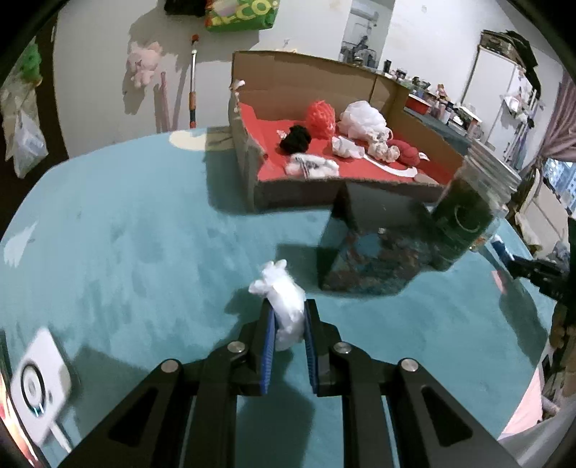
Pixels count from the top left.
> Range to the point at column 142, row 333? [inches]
4.3
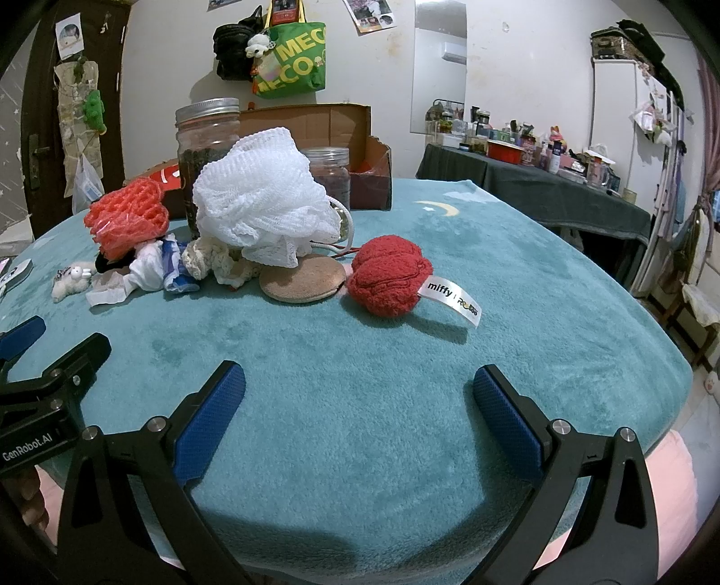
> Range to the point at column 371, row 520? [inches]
2.4
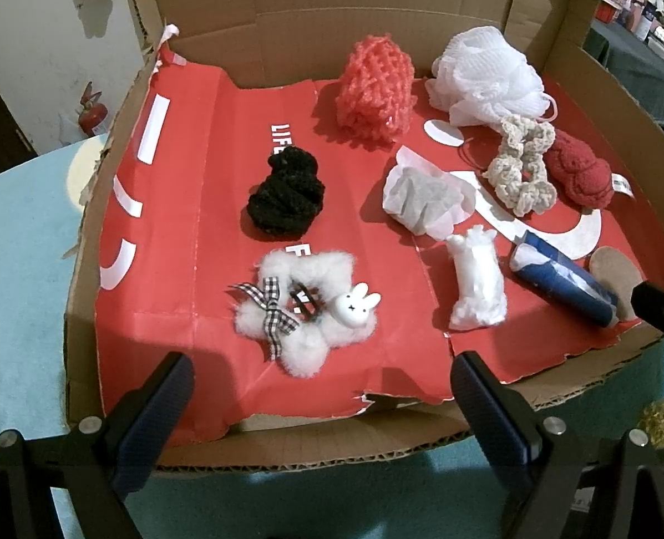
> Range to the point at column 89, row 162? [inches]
8.4
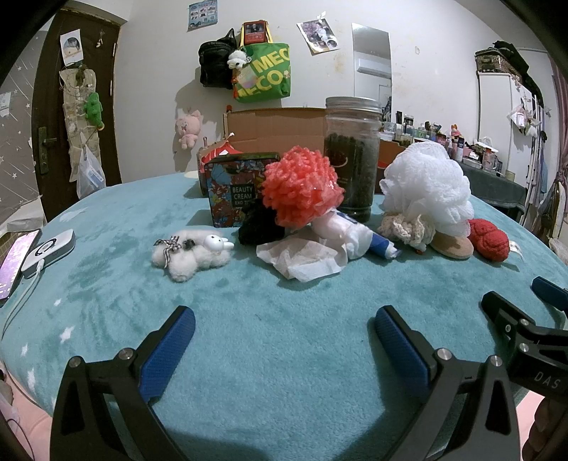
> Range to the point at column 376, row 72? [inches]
40.6
